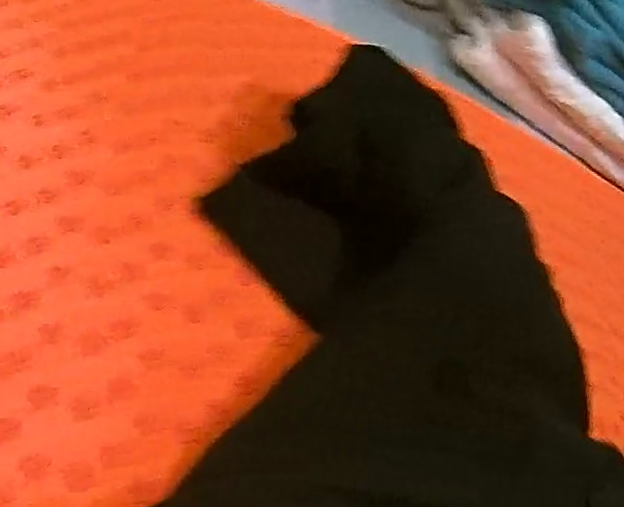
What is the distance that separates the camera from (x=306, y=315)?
1.127ft

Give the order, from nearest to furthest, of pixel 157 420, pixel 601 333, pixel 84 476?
pixel 84 476, pixel 157 420, pixel 601 333

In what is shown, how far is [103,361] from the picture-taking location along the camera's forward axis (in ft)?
0.90

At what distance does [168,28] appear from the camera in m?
0.42

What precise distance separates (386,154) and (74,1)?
0.691 feet

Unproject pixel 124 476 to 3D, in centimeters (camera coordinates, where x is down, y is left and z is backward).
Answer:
(8.4, 7.2, -25.0)

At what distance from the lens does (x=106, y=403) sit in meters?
0.26

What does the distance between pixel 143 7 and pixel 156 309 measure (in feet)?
0.73

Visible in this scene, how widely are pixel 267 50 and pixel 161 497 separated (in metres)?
0.32

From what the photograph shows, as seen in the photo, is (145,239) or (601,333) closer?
(145,239)

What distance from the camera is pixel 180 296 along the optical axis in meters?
0.31

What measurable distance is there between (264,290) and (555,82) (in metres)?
0.38

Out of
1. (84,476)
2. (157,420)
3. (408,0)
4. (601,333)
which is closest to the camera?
(84,476)

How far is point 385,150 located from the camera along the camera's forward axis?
0.38 meters

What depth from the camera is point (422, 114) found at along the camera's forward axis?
0.40 m

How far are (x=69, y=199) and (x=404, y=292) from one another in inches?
6.45

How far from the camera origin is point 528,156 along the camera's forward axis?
592 mm

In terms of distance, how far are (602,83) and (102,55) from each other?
0.44m

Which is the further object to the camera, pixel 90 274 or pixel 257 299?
pixel 257 299

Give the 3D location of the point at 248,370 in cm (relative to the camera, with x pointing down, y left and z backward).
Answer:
(5.3, 2.9, -31.0)

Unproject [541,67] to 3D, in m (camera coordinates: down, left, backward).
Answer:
(-0.168, -0.199, -0.574)

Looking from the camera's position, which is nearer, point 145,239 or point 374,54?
point 145,239

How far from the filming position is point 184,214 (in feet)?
1.12
